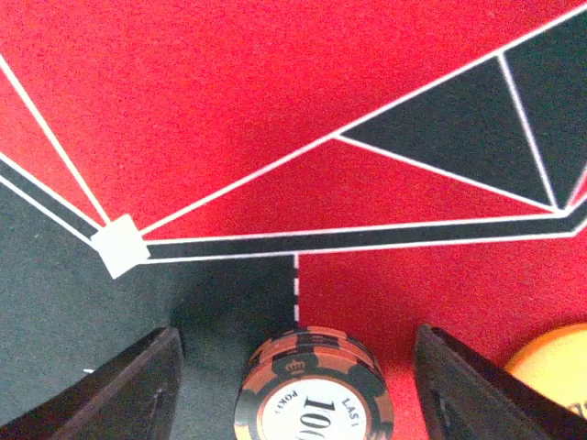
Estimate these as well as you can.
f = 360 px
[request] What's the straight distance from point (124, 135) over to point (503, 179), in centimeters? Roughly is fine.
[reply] It's about 9 centimeters.
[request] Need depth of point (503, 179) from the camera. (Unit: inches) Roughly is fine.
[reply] I'd say 3 inches.
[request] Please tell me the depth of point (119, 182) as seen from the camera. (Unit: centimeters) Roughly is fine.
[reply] 9 centimeters, roughly.
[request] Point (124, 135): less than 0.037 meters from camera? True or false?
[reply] false
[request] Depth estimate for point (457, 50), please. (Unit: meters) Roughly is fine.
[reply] Roughly 0.08 meters from the viewpoint.
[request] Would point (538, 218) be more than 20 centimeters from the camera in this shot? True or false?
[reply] false
